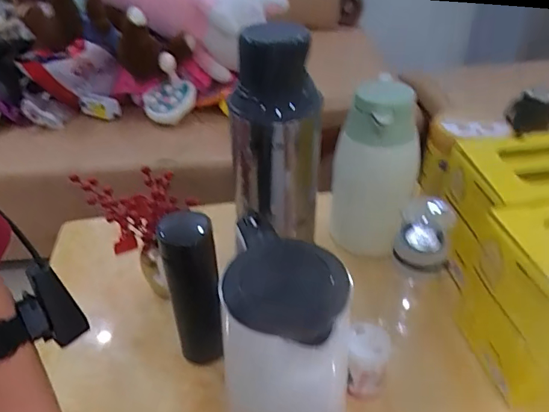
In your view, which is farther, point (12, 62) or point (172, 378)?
point (12, 62)

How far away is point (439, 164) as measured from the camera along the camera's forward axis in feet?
2.67

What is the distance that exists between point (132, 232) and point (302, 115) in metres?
0.30

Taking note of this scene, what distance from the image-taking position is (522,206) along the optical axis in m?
0.61

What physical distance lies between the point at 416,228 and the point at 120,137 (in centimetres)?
109.2

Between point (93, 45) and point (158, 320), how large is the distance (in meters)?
0.86

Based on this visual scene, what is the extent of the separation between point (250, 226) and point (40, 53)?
115.2 centimetres

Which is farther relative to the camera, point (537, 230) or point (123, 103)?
point (123, 103)

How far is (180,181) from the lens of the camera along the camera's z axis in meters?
1.16

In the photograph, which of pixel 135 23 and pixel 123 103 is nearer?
pixel 135 23

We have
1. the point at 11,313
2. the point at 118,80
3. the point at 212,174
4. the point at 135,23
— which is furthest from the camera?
the point at 118,80

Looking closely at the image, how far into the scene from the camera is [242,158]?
693mm

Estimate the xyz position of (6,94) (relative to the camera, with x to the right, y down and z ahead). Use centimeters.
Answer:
(-78.3, -32.7, 138.1)

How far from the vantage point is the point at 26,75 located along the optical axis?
1.38m

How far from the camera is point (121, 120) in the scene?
1.48 metres

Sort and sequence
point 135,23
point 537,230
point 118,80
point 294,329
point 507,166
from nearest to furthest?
point 294,329, point 537,230, point 507,166, point 135,23, point 118,80

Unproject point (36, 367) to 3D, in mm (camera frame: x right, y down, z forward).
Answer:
(-193, 131, 383)

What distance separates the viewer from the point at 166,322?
79.6 centimetres

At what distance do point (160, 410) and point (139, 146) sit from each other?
945 millimetres

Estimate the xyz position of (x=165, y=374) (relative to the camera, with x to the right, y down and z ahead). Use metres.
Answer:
(-0.142, 0.220, 0.615)

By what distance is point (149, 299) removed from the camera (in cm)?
79.6

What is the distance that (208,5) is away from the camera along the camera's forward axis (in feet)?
4.21

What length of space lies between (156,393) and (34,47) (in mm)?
1169
